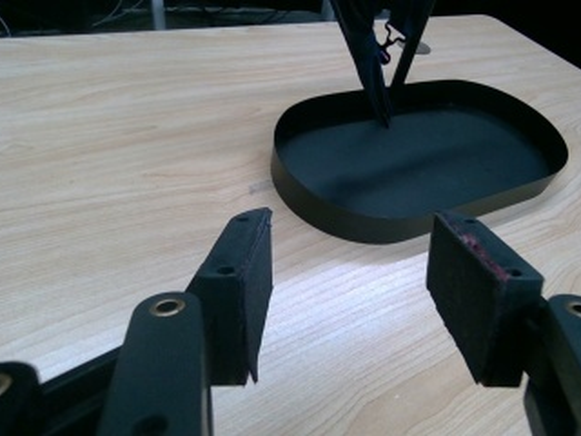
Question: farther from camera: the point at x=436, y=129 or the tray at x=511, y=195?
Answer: the point at x=436, y=129

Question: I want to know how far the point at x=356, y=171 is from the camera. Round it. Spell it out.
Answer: thirty-four centimetres

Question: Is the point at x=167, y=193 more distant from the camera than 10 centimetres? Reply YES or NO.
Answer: YES

